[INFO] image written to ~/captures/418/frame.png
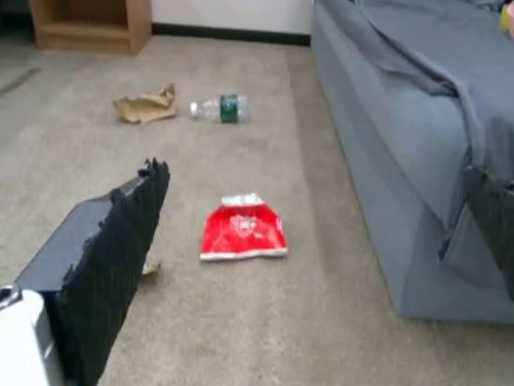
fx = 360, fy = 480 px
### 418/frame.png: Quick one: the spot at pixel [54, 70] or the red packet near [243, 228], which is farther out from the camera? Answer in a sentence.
Between the red packet near [243, 228] and the spot at pixel [54, 70], the one lying at greater depth is the spot at pixel [54, 70].

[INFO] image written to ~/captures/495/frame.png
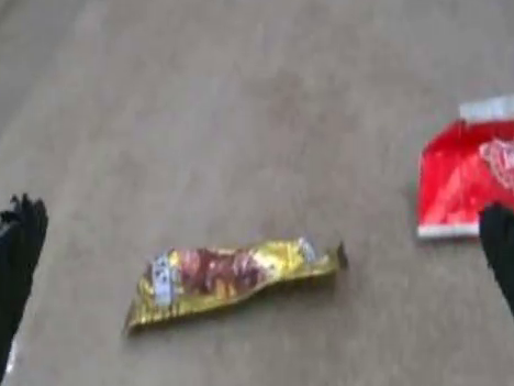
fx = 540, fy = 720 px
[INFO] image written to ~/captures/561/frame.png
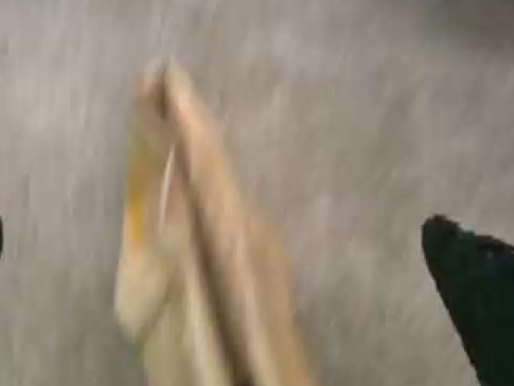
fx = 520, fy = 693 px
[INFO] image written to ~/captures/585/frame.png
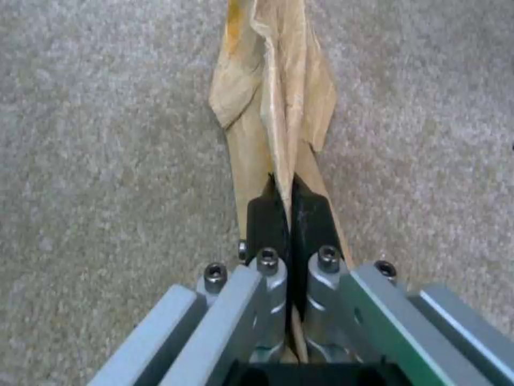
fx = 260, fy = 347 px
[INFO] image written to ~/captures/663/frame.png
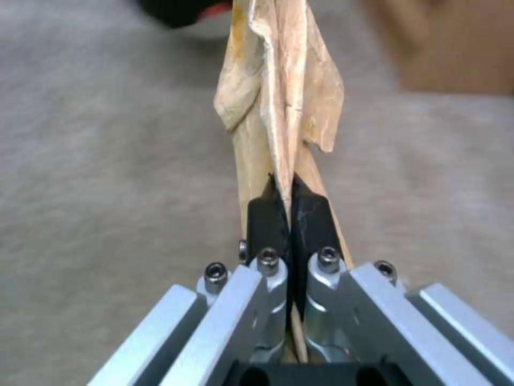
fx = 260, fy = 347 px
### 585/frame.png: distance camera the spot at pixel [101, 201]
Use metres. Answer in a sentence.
Seen from the camera, the spot at pixel [101, 201] lies at a depth of 0.126 metres.

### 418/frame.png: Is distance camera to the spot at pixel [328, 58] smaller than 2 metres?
yes

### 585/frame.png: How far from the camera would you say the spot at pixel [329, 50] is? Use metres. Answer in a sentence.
The estimated depth of the spot at pixel [329, 50] from the camera is 0.184 metres.

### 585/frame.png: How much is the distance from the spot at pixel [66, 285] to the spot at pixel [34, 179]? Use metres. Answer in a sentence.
Taking depth into account, the spot at pixel [66, 285] and the spot at pixel [34, 179] are 0.044 metres apart.

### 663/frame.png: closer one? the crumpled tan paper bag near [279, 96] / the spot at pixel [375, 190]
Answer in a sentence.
Between the crumpled tan paper bag near [279, 96] and the spot at pixel [375, 190], the one closer to the camera is the crumpled tan paper bag near [279, 96].

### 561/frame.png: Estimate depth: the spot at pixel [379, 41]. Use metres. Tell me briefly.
The spot at pixel [379, 41] sits 0.305 metres from the camera.

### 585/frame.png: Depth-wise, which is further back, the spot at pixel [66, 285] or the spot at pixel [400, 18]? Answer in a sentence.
Given the spot at pixel [66, 285] and the spot at pixel [400, 18], the farther one from the lens is the spot at pixel [400, 18].

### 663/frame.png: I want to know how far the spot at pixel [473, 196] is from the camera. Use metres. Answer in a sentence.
The camera's distance to the spot at pixel [473, 196] comes out to 0.402 metres.

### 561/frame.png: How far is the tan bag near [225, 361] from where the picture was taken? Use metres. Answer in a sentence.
The distance from the camera to the tan bag near [225, 361] is 0.176 metres.

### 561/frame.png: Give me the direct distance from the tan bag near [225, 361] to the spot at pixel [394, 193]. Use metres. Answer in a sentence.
The straight-line distance between the tan bag near [225, 361] and the spot at pixel [394, 193] is 0.124 metres.

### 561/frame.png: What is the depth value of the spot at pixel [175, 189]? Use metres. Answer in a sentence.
The camera's distance to the spot at pixel [175, 189] comes out to 0.200 metres.

